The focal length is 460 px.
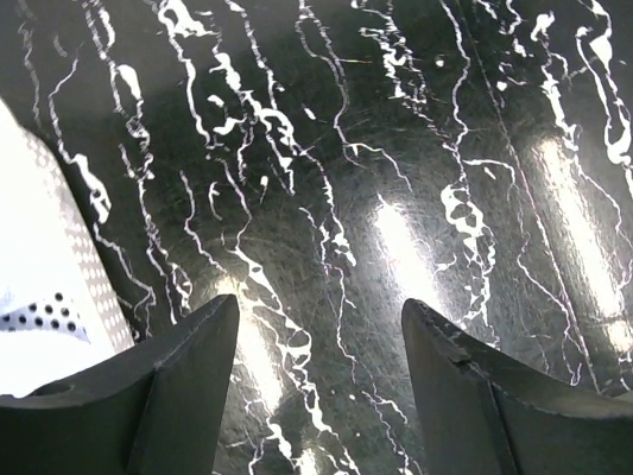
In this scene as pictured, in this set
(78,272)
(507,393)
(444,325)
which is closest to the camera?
(507,393)

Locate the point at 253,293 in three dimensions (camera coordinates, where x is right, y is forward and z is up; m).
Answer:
(-0.047, 0.347, -0.042)

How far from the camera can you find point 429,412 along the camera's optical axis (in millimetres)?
110

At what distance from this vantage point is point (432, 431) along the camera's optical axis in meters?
0.108

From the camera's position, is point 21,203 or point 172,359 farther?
point 21,203

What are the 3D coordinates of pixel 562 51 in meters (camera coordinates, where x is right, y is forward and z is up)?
(0.182, 0.340, 0.138)

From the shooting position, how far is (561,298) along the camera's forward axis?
346mm

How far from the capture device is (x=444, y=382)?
95 mm

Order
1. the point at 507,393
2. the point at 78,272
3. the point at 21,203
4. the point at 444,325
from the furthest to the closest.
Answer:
the point at 21,203
the point at 78,272
the point at 444,325
the point at 507,393

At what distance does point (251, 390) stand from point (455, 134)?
9.65 inches

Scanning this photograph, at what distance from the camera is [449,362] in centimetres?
9.2

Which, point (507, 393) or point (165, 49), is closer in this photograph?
point (507, 393)

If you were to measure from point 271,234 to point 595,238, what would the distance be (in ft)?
0.805

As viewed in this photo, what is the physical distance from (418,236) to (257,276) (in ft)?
0.407

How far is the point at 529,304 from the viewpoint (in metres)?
0.346

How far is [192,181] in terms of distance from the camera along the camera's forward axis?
344 millimetres

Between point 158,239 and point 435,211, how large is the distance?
20.7cm

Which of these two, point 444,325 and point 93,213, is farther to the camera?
point 93,213

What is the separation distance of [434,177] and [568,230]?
11.0 cm

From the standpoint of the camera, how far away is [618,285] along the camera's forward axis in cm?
34.6

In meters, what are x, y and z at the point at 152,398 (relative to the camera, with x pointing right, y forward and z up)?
(-0.027, 0.077, -0.027)

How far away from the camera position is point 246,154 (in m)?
0.343

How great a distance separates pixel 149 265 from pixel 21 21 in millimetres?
198
